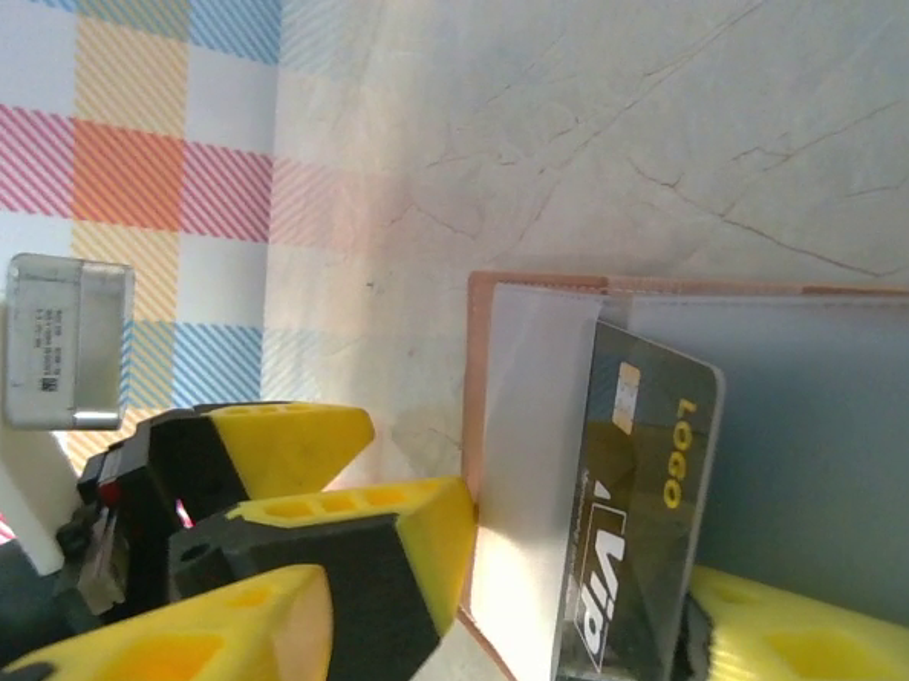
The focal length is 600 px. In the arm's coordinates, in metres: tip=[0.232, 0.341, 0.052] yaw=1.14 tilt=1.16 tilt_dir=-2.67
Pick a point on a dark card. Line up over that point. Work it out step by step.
Dark card: at (651, 505)
Spot straight below the gripper: (580, 584)
Error right in the picture ≈ 0.020 m
Error up in the picture ≈ 0.014 m
Picture right, in the arm's axes = (cos(yaw), sin(yaw)) = (cos(1.14), sin(1.14)) = (0.418, 0.909)
Picture up, in the arm's axes = (-sin(yaw), cos(yaw)) = (-0.909, 0.418)
Move = error right × picture right + error up × picture up = 0.020 × (0.418, 0.909) + 0.014 × (-0.909, 0.418) = (-0.004, 0.024) m
Target = tip + move = (0.232, 0.341) + (-0.004, 0.024) = (0.228, 0.365) m
Distance to move = √((-0.004)² + 0.024²) = 0.024 m
Lined up before the move (within 0.02 m)? 0.024 ≥ 0.02, so no
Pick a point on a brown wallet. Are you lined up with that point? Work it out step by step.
Brown wallet: at (827, 413)
Spot straight below the gripper: (580, 584)
Error right in the picture ≈ 0.030 m
Error up in the picture ≈ 0.027 m
Picture right, in the arm's axes = (cos(yaw), sin(yaw)) = (cos(1.14), sin(1.14)) = (0.418, 0.909)
Picture up, in the arm's axes = (-sin(yaw), cos(yaw)) = (-0.909, 0.418)
Move = error right × picture right + error up × picture up = 0.030 × (0.418, 0.909) + 0.027 × (-0.909, 0.418) = (-0.012, 0.039) m
Target = tip + move = (0.232, 0.341) + (-0.012, 0.039) = (0.220, 0.380) m
Distance to move = √((-0.012)² + 0.039²) = 0.041 m
Lined up (within 0.02 m)? 0.041 ≥ 0.02, so no
